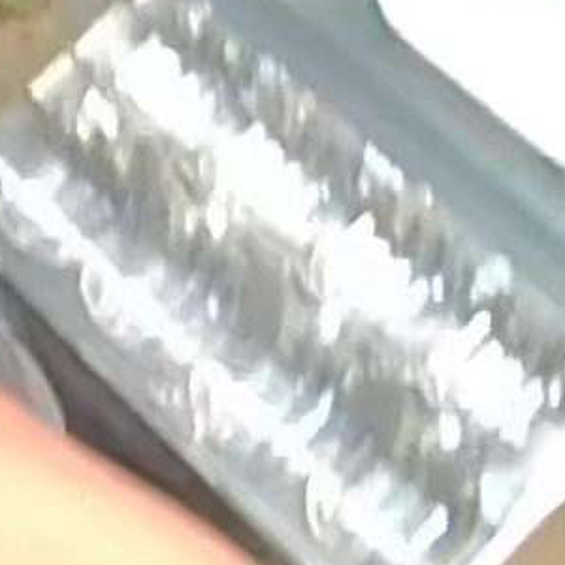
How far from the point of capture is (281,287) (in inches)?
21.83

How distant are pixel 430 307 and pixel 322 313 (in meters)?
0.050

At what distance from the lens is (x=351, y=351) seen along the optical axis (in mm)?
548

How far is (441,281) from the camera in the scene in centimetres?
57.0

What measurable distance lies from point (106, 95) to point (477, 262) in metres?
0.165

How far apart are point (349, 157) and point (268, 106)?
0.129ft

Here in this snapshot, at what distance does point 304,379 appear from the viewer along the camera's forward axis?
21.72 inches

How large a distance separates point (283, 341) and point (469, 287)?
0.253ft

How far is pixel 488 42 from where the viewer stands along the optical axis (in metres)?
0.690

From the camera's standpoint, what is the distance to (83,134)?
0.582 m

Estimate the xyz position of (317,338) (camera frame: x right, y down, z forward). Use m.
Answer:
(0.013, 0.021, 0.551)

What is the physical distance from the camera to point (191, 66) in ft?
1.966

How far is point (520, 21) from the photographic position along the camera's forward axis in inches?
27.00

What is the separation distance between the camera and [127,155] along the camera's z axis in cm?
59.0

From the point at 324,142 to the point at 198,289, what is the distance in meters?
0.079

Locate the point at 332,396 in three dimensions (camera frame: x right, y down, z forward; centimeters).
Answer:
(1.9, 4.3, 54.9)

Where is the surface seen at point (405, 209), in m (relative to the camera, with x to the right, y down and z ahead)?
(0.049, -0.029, 0.567)
